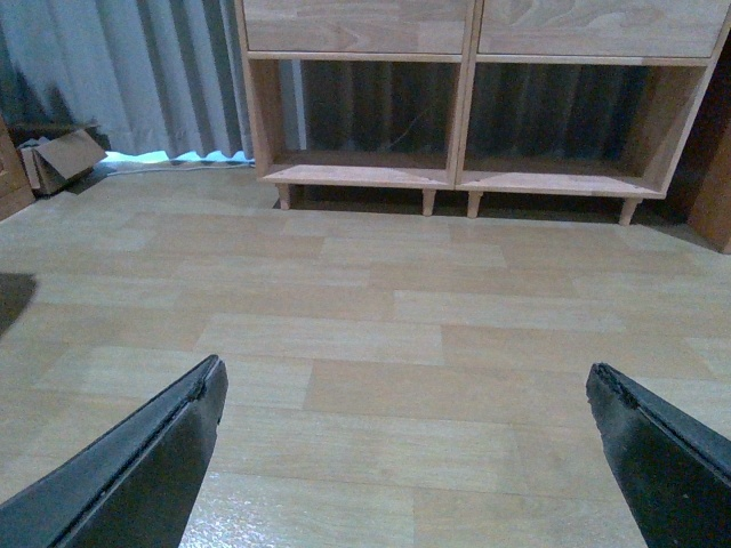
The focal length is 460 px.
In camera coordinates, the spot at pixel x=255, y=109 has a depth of 1.298 metres.
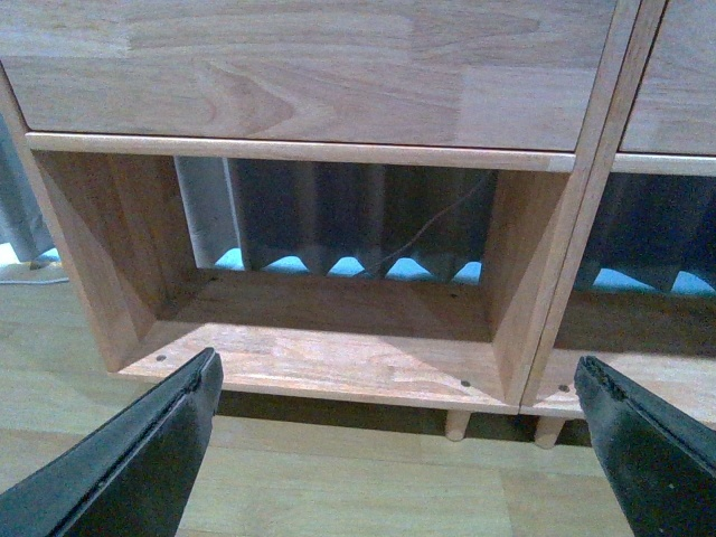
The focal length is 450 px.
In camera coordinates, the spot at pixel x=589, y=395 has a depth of 0.097 metres.
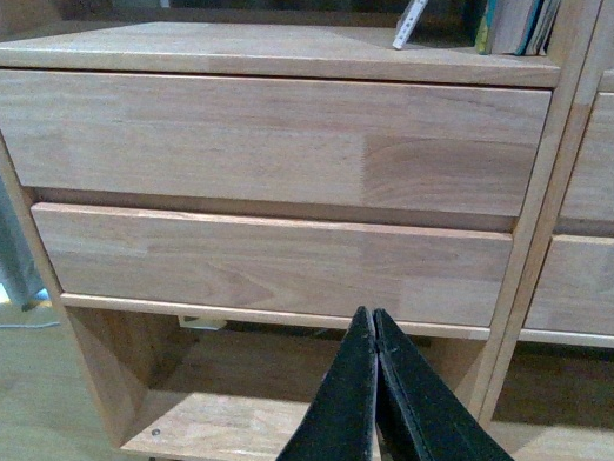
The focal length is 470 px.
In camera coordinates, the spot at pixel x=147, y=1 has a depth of 0.800 metres.
